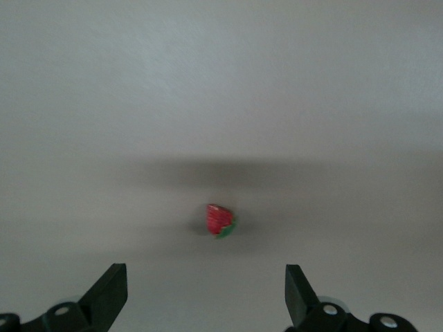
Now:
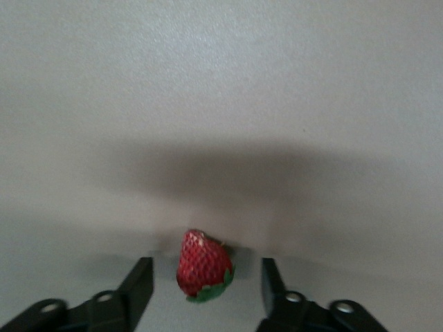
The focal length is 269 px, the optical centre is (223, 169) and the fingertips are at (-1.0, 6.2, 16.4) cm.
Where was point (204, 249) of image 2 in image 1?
[219, 211]
